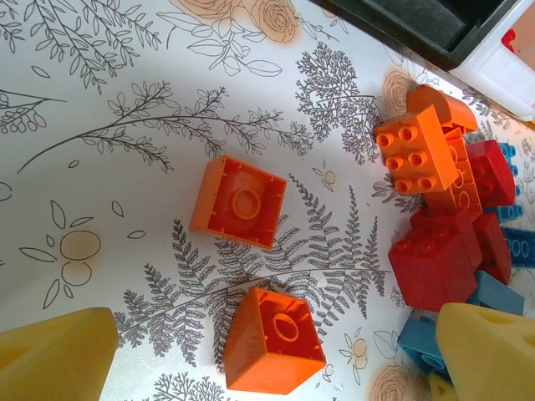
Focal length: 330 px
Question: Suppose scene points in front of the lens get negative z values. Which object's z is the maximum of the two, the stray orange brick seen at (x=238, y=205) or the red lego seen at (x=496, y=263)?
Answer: The stray orange brick.

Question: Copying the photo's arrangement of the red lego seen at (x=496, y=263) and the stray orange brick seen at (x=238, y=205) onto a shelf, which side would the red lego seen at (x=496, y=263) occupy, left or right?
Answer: Right.

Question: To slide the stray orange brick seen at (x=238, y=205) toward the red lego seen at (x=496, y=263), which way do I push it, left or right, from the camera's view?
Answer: Right.

